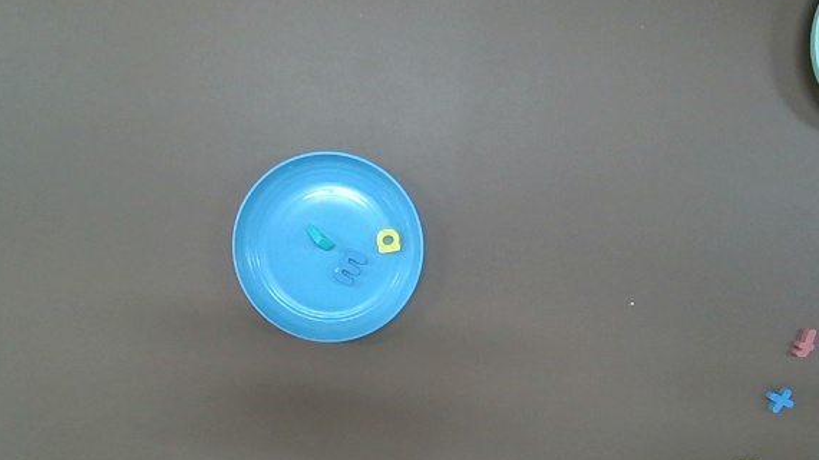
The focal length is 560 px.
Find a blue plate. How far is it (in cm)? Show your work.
Position in the image: (317, 267)
Edges: (233, 247), (423, 247)
Apparent size = 423 - 233 = 190 px
Actual size ≈ 19.7 cm
Distance = focal length * actual size / apparent size = 560 * 19.7 / 190 = 58.1 cm
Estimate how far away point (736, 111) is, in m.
0.57
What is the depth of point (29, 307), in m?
0.61
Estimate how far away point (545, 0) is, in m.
0.55
